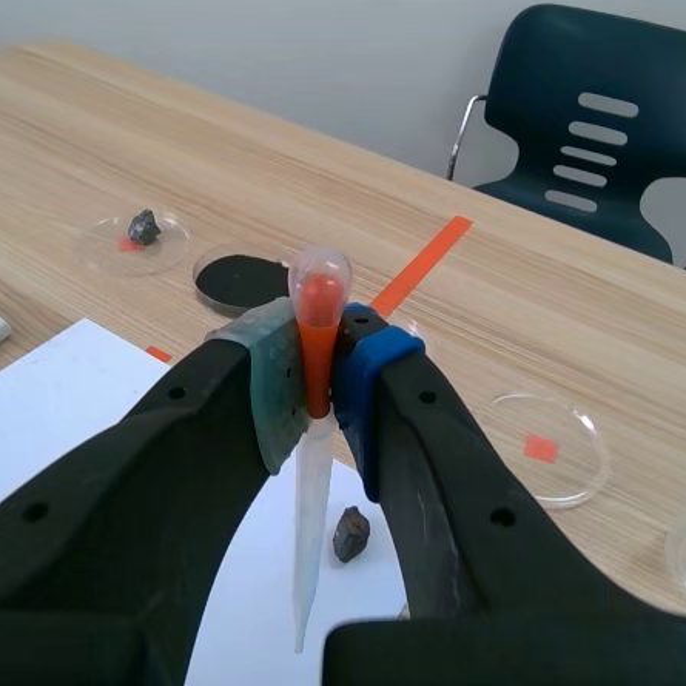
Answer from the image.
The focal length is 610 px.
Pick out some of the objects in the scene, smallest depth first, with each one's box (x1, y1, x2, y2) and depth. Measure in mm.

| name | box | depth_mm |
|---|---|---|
| dark rock | [333, 506, 370, 563] | 329 |
| clear petri dish | [478, 392, 610, 509] | 405 |
| orange tape strip | [524, 433, 558, 464] | 409 |
| black round disc | [196, 254, 288, 316] | 494 |
| clear petri dish | [76, 208, 190, 277] | 515 |
| dark rock | [128, 210, 162, 245] | 517 |
| orange tape strip | [370, 216, 472, 319] | 524 |

